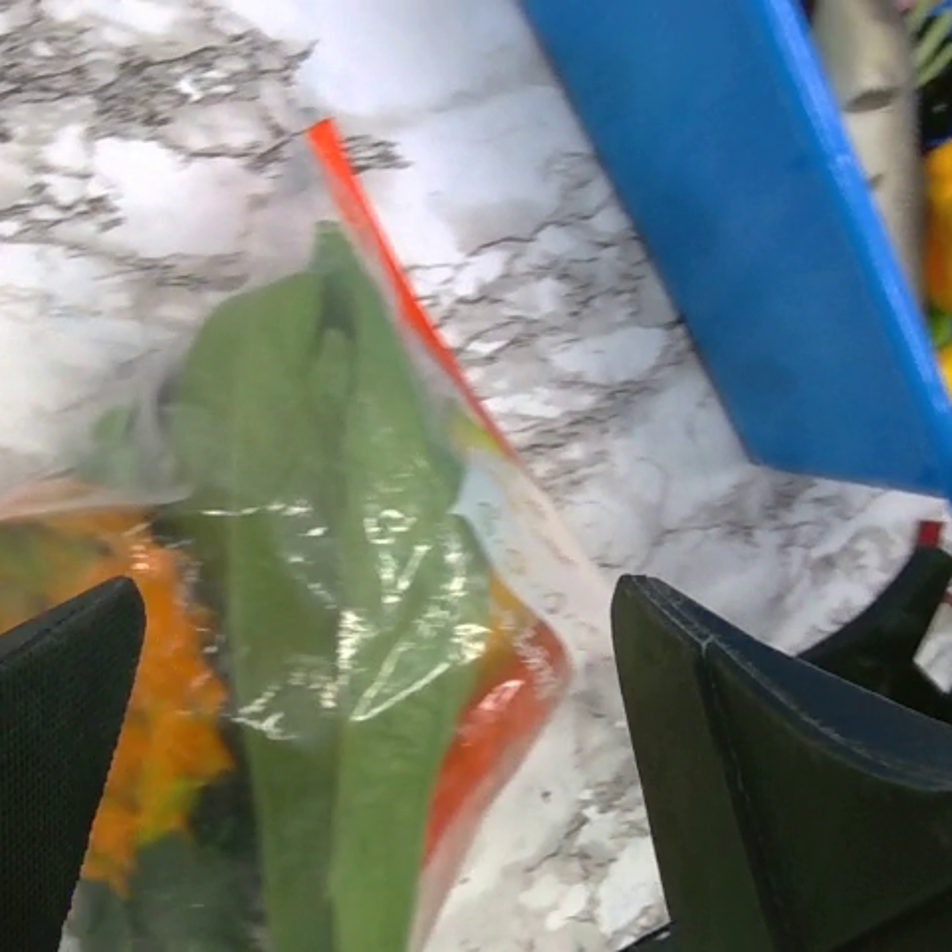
**Tool tip moves 40 cm along its heading. Still short of the grey fish located at <869, 80> afterwards? (yes/no)**
no

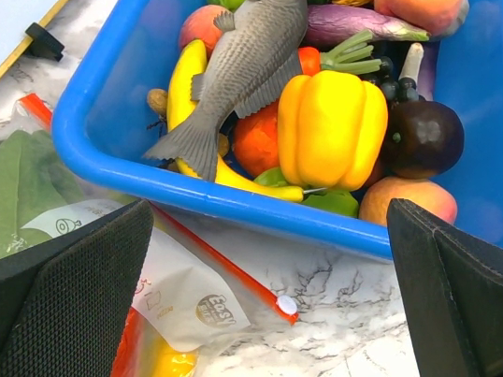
**Tool tip moves 6 cm along its heading. Still short of the fake food located at <333, 106> afterwards? (yes/no)**
yes

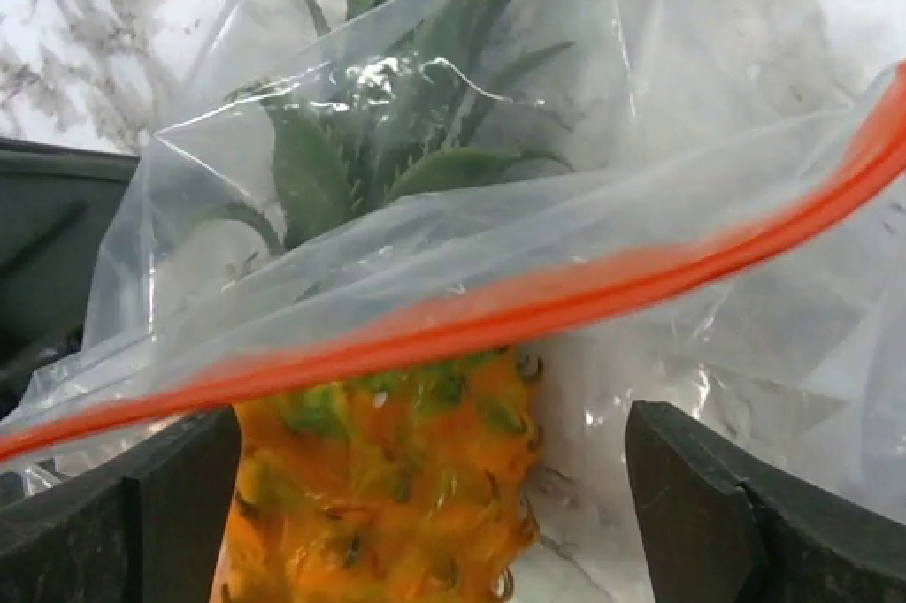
**Tool tip moves 17 cm along its heading. Still short of the leaf located at <533, 59> afterwards? (yes/no)**
no

